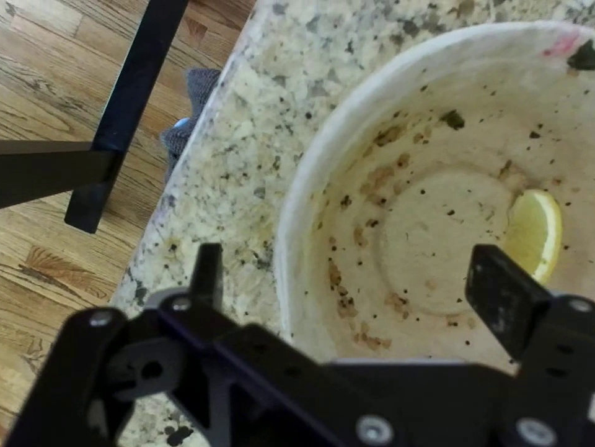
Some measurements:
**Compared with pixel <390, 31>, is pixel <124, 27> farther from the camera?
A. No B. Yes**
B

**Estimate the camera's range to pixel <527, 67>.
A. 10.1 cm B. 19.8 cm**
B

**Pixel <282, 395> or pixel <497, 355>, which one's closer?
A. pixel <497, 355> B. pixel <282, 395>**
B

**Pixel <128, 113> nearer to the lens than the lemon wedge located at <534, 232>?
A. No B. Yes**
A

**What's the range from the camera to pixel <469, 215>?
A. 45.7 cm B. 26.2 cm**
B

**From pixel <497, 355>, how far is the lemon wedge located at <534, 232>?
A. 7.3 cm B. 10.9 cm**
A

